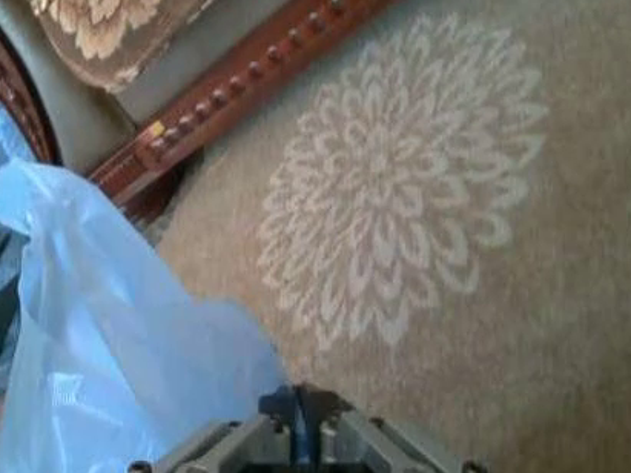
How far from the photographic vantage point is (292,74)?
841 millimetres

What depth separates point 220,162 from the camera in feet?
3.33

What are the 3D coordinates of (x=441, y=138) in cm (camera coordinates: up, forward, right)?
(10.0, 70.6, 16.9)

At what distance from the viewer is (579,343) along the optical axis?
49.9cm

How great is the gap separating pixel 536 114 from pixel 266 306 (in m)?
0.41

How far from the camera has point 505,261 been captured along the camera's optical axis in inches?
22.65

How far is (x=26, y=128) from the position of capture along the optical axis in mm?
873

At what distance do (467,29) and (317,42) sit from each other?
22.4 cm

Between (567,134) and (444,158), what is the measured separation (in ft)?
0.47

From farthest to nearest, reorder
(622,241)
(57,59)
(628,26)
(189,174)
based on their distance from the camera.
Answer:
(189,174) → (57,59) → (628,26) → (622,241)

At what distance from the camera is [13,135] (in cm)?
108.4

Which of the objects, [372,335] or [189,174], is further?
[189,174]

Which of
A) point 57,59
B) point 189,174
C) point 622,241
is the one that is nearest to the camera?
point 622,241

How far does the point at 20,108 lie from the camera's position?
0.84m

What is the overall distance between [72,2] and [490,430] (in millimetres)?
668

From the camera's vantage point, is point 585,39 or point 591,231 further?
point 585,39

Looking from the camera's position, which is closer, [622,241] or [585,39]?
[622,241]

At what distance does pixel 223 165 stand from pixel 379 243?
1.413 ft

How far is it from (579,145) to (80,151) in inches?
31.96

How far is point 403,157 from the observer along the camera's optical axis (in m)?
0.73

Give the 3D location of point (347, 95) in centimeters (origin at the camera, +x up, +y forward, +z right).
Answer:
(18.0, 86.4, 5.2)

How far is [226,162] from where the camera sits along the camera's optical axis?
39.32 inches

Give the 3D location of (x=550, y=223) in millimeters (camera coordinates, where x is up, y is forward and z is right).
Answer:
(10, 568, 251)
